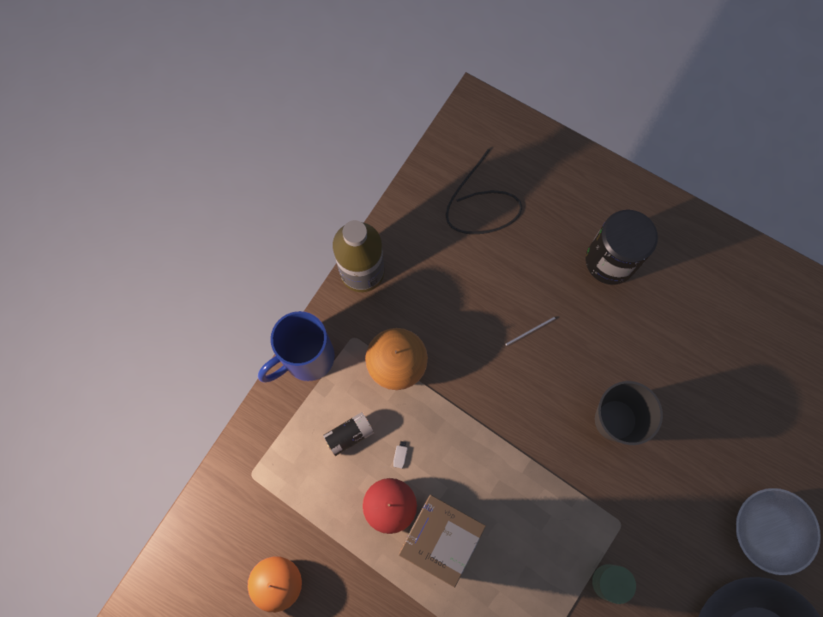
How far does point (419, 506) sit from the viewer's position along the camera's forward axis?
1057mm

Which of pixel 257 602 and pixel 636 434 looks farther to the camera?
pixel 636 434

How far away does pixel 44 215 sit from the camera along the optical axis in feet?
5.957

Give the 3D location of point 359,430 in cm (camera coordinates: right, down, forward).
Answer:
(-6.9, 16.2, 105.2)

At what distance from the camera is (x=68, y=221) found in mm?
1812

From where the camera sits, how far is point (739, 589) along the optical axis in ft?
3.345

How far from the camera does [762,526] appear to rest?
1049 mm

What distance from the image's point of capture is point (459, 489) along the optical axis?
1.063 m

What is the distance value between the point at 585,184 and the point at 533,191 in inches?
3.12

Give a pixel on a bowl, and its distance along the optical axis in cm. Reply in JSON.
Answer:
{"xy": [777, 531], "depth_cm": 104.7}

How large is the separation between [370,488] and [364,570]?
0.114 m

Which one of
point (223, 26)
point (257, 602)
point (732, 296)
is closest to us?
point (257, 602)

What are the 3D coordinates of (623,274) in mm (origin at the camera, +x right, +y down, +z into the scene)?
(292, -47, 1091)

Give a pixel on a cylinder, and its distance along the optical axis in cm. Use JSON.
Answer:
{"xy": [614, 584], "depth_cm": 99.3}

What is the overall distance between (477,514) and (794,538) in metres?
0.417

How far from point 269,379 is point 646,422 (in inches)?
19.86

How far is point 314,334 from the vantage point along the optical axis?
3.658 ft

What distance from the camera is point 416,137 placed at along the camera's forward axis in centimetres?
186.8

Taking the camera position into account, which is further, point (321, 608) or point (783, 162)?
point (783, 162)
